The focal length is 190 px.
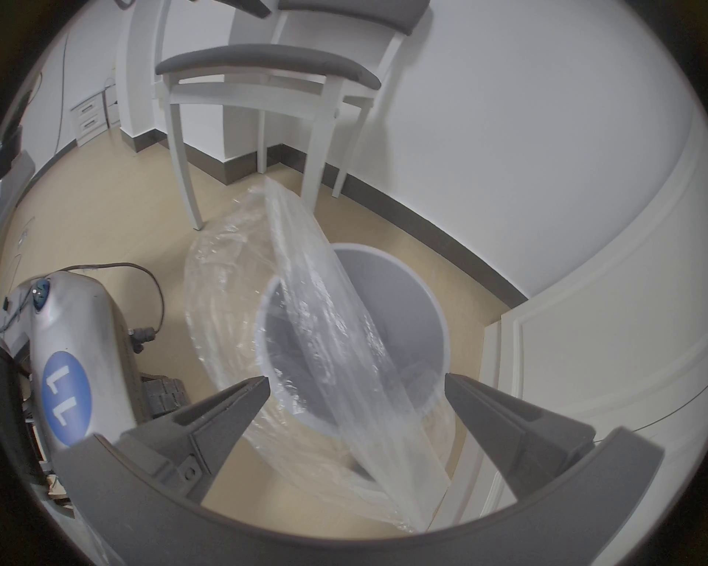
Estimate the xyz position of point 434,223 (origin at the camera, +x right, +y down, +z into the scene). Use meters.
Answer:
(0.295, -0.218, 0.646)

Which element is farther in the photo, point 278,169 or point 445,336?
point 278,169

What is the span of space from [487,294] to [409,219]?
451 millimetres

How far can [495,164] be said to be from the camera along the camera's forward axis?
41.8cm

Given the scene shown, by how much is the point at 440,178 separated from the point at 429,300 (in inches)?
19.20

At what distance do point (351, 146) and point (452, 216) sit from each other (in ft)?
1.341

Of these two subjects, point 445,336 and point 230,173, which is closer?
point 445,336

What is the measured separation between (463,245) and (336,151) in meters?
0.587

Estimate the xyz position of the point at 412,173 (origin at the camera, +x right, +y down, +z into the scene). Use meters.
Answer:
(0.196, -0.365, 0.565)

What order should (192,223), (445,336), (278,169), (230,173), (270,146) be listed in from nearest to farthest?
(445,336) → (192,223) → (230,173) → (270,146) → (278,169)

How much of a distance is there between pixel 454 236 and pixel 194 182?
1.009 meters

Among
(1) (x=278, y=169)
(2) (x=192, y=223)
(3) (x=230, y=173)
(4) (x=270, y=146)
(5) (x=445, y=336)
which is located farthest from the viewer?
(1) (x=278, y=169)

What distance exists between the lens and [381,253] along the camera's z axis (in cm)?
26.5

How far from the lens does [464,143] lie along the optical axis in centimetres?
42.4

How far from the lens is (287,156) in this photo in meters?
0.712

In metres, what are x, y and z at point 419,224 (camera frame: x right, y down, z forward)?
(0.248, -0.218, 0.677)

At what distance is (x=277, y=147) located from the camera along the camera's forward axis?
66.6cm

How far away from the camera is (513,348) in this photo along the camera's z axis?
1.318 feet

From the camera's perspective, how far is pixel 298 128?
1.984ft

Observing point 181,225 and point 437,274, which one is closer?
point 181,225

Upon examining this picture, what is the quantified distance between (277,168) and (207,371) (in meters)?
0.797

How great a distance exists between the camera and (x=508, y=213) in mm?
489

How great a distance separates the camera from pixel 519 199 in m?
0.442
